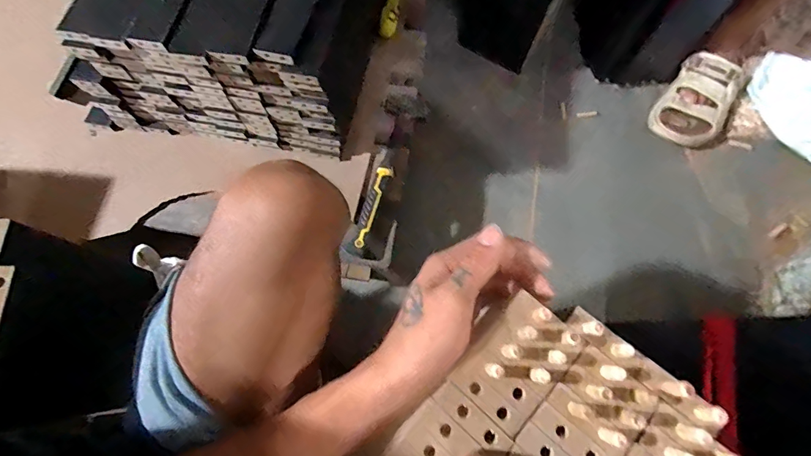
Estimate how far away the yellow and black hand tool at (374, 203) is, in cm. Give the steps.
Opposite edges: (386, 166), (359, 249)
Real size across the line of sight ≈ 13.4 cm
Apparent size = √((386 - 359)² + (249 - 166)²) = 87 px
Focal length ≈ 410 px
Distance = focal length × real size / apparent size = 410 × 13.4 / 87 = 63.1 cm
